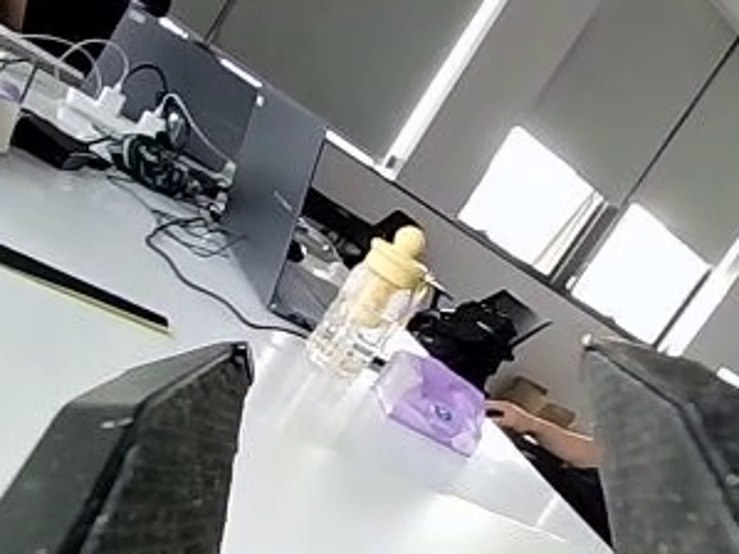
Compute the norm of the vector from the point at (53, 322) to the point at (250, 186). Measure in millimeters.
522mm

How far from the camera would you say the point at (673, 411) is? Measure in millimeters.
71mm

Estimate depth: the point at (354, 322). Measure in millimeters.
821mm

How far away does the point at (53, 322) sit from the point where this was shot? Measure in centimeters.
53.7cm

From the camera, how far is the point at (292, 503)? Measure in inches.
19.5in

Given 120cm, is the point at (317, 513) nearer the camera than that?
Yes

